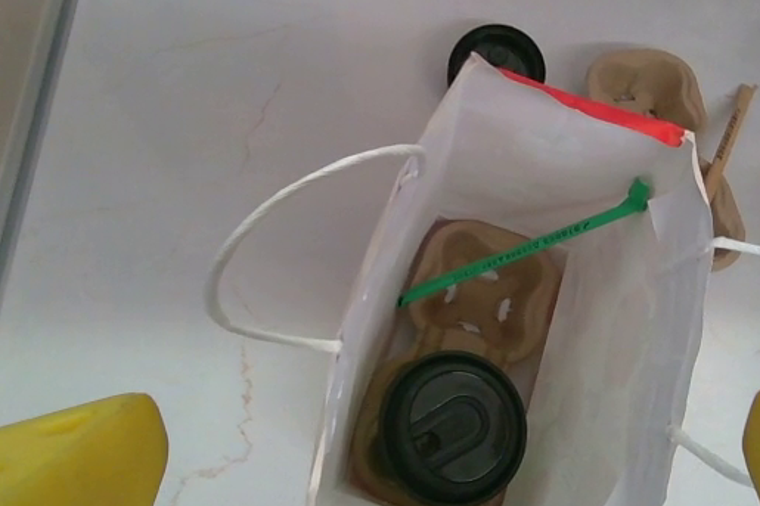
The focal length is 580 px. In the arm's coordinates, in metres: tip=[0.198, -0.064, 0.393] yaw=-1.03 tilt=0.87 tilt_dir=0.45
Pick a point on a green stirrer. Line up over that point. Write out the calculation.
Green stirrer: pixel (532, 248)
Going straight down, the gripper lands at: (408, 448)
Error right in the image ≈ 0.079 m
Error up in the image ≈ 0.123 m
Image right, in the arm's axes = (cos(yaw), sin(yaw)) = (cos(-1.03), sin(-1.03)) = (0.515, -0.857)
Image up, in the arm's axes = (-sin(yaw), cos(yaw)) = (0.857, 0.515)
Move = error right × image right + error up × image up = 0.079 × (0.515, -0.857) + 0.123 × (0.857, 0.515) = (0.146, -0.004) m
Goal = tip + move = (0.198, -0.064) + (0.146, -0.004) = (0.344, -0.068) m
Length of the move = √(0.146² + (-0.004)²) = 0.146 m
Lined up to begin with (within 0.02 m)? 0.146 ≥ 0.02, so no
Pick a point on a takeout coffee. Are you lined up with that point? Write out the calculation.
Takeout coffee: pixel (453, 430)
Going straight down, the gripper lands at: (408, 448)
Error right in the image ≈ 0.026 m
Error up in the image ≈ 0.010 m
Image right, in the arm's axes = (cos(yaw), sin(yaw)) = (cos(-1.03), sin(-1.03)) = (0.515, -0.857)
Image up, in the arm's axes = (-sin(yaw), cos(yaw)) = (0.857, 0.515)
Move = error right × image right + error up × image up = 0.026 × (0.515, -0.857) + 0.010 × (0.857, 0.515) = (0.022, -0.017) m
Goal = tip + move = (0.198, -0.064) + (0.022, -0.017) = (0.220, -0.081) m
Length of the move = √(0.022² + (-0.017)²) = 0.028 m
Lined up (within 0.02 m)? 0.028 ≥ 0.02, so no
